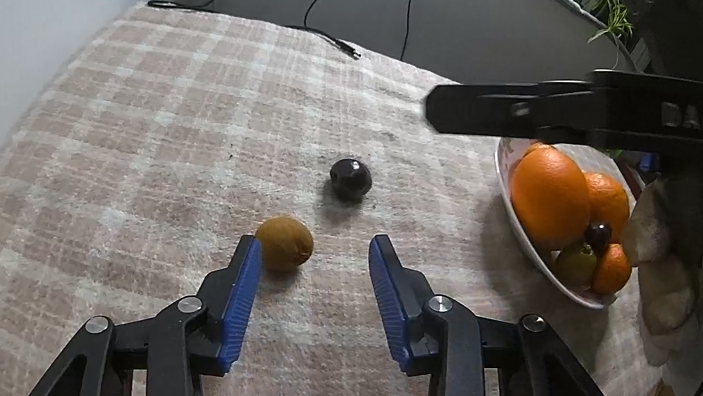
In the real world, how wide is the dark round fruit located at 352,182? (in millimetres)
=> 23 millimetres.
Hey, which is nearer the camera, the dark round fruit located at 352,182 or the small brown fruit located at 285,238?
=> The small brown fruit.
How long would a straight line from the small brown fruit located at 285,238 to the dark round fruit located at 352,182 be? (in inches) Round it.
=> 2 inches.
